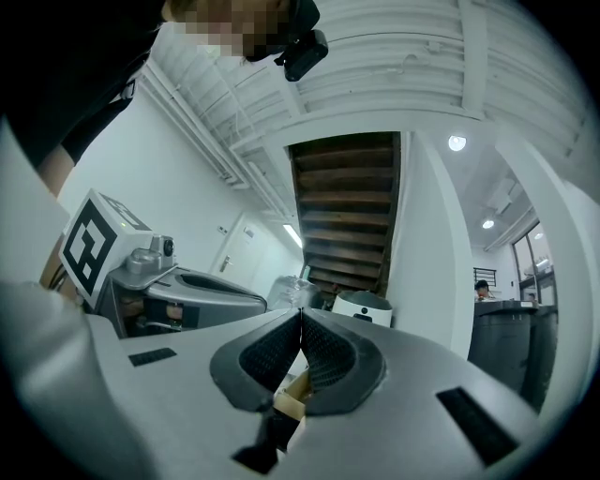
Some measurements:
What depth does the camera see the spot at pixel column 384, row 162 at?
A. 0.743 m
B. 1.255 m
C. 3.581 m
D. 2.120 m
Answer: B.
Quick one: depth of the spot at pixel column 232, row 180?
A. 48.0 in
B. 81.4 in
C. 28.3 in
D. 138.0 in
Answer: B.
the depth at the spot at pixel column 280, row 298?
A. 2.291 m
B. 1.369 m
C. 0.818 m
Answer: B.
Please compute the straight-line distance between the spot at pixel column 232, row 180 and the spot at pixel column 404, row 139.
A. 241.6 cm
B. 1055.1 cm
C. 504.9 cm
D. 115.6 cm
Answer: A.
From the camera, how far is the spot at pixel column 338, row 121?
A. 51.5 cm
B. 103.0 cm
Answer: B.
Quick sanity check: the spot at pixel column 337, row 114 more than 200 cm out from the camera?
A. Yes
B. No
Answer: B.
